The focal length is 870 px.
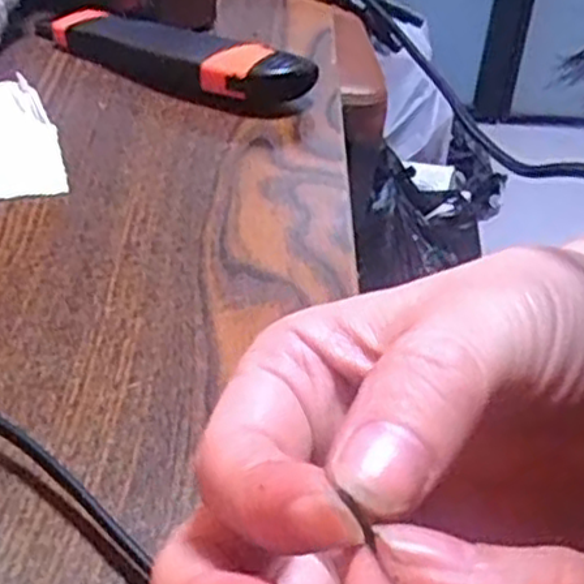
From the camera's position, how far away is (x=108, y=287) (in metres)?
0.30

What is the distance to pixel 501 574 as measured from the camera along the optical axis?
0.349 ft

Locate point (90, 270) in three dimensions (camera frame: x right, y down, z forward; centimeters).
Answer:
(-7.1, -0.8, 30.6)

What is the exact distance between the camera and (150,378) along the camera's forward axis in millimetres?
264

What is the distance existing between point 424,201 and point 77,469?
1.11 m

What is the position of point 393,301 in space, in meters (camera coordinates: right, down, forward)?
(0.020, 0.002, 0.171)

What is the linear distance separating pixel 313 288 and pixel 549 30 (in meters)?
1.75

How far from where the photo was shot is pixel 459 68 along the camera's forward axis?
191.8cm

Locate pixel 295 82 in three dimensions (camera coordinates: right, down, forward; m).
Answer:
(0.001, -0.098, 0.410)

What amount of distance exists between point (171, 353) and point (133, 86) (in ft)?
0.65

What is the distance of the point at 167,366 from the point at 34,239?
8.6cm

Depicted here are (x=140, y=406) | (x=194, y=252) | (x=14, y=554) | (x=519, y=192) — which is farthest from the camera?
(x=519, y=192)

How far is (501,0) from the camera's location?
1.87 metres

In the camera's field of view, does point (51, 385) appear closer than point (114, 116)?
Yes

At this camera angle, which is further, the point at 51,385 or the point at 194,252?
the point at 194,252

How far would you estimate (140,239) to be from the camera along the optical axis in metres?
0.32

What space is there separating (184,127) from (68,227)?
3.79 inches

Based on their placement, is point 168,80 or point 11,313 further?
point 168,80

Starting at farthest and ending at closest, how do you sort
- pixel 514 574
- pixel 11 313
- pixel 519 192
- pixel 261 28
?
pixel 519 192, pixel 261 28, pixel 11 313, pixel 514 574

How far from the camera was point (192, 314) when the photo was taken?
29.1 centimetres

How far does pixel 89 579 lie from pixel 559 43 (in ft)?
6.21

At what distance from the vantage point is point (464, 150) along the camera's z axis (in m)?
1.84

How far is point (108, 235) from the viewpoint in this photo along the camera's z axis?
0.33 meters
